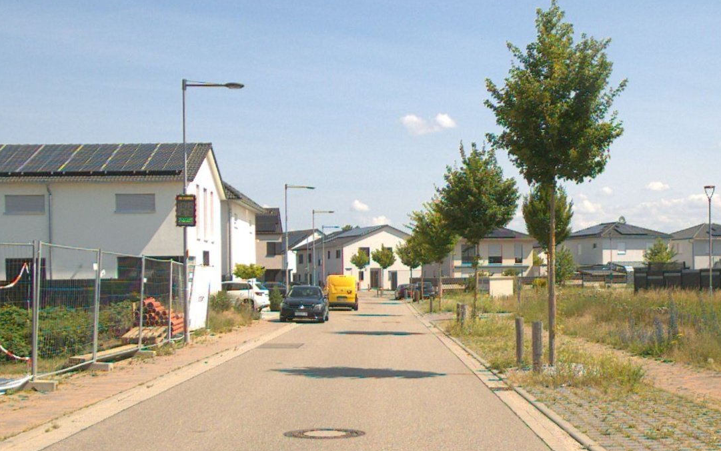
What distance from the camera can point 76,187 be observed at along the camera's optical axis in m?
45.5

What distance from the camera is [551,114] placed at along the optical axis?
58.9ft

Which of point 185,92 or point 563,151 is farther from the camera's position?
point 185,92

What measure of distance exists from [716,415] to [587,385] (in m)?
3.80

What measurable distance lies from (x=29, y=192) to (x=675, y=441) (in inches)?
1552

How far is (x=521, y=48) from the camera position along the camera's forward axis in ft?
62.2

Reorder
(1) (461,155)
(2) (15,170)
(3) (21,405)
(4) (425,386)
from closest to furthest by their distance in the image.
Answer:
1. (3) (21,405)
2. (4) (425,386)
3. (1) (461,155)
4. (2) (15,170)

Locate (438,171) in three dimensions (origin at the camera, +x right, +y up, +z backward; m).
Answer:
(2.49, 1.63, -34.29)

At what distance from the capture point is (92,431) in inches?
445

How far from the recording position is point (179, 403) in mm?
13893

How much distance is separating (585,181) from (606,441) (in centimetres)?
878

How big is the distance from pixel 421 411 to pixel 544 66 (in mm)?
7372

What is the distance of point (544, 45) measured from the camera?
728 inches

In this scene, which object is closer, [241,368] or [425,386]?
[425,386]

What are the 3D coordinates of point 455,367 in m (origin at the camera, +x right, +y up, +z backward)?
(1.78, -2.53, -19.99)

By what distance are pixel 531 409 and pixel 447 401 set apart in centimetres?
130

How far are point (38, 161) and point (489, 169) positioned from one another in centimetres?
2216

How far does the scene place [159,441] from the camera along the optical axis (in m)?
10.6

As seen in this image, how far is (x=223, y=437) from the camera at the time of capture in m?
11.0

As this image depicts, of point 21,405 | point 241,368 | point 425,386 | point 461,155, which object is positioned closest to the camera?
point 21,405

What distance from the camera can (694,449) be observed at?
9522mm

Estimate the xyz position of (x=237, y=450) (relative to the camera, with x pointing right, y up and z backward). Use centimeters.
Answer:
(-114, -198, -993)
